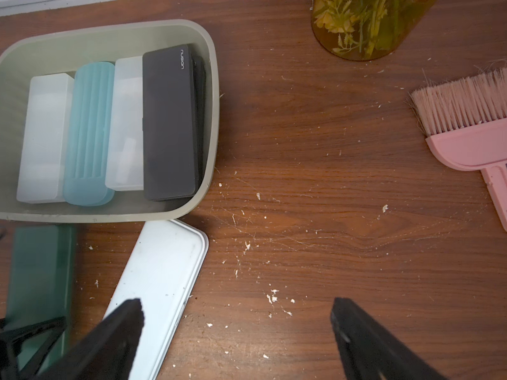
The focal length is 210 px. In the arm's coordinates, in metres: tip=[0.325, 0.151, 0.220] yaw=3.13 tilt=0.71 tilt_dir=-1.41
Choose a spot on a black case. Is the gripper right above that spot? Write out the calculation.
Black case: at (169, 125)
Spot straight below the gripper: (247, 268)
Error right in the image ≈ -0.100 m
Error up in the image ≈ 0.174 m
Image right, in the arm's axes = (cos(yaw), sin(yaw)) = (cos(3.13), sin(3.13)) = (-1.000, 0.012)
Image up, in the arm's axes = (-sin(yaw), cos(yaw)) = (-0.012, -1.000)
Move = error right * image right + error up * image up = -0.100 * (-1.000, 0.012) + 0.174 * (-0.012, -1.000) = (0.098, -0.175) m
Target = tip + move = (0.325, 0.151) + (0.098, -0.175) = (0.423, -0.024) m
Length of the move = sqrt(0.098^2 + (-0.175)^2) = 0.201 m
Lined up (within 0.02 m)? 0.201 >= 0.02, so no
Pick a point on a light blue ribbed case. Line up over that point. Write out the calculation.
Light blue ribbed case: at (90, 131)
Spot straight below the gripper: (247, 268)
Error right in the image ≈ -0.241 m
Error up in the image ≈ 0.187 m
Image right, in the arm's axes = (cos(yaw), sin(yaw)) = (cos(3.13), sin(3.13)) = (-1.000, 0.012)
Image up, in the arm's axes = (-sin(yaw), cos(yaw)) = (-0.012, -1.000)
Move = error right * image right + error up * image up = -0.241 * (-1.000, 0.012) + 0.187 * (-0.012, -1.000) = (0.239, -0.190) m
Target = tip + move = (0.325, 0.151) + (0.239, -0.190) = (0.564, -0.039) m
Length of the move = sqrt(0.239^2 + (-0.190)^2) = 0.305 m
Lined up already (within 0.02 m)? 0.305 >= 0.02, so no
